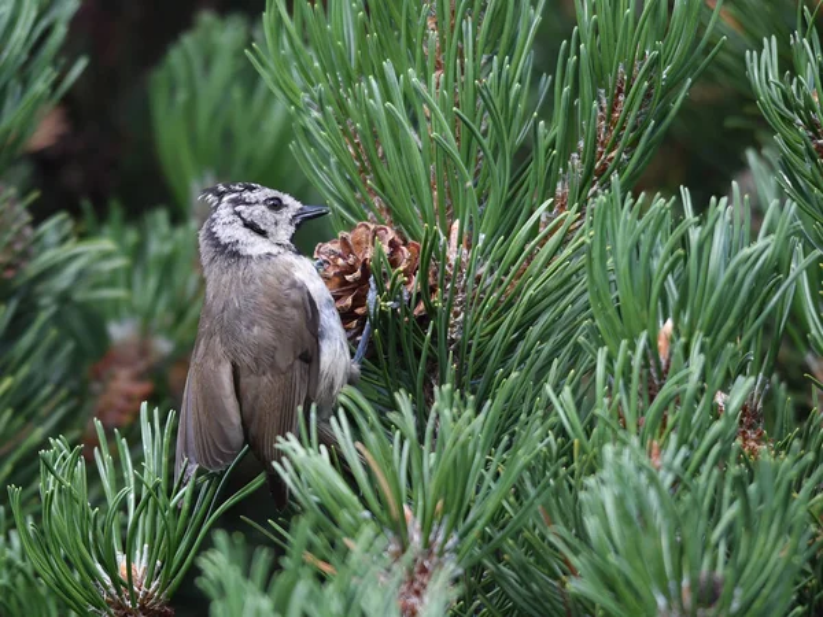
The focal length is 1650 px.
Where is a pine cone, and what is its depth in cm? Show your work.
Position in the image: (358, 268)
Endpoints: (335, 303), (394, 229)
Size in the image = sqrt((394 - 335)^2 + (303 - 229)^2) = 95 px
Actual size ≈ 2.7 cm
Depth = focal length * actual size / size in the image = 1650 * 2.7 / 95 = 46.9 cm
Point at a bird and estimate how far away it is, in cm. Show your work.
Position in the image: (258, 333)
Endpoints: (269, 188), (275, 501)
Size in the image = sqrt((275 - 269)^2 + (501 - 188)^2) = 313 px
Actual size ≈ 10.7 cm
Depth = focal length * actual size / size in the image = 1650 * 10.7 / 313 = 56.4 cm
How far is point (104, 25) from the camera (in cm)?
71.6
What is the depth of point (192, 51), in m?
0.653
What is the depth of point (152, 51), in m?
0.761
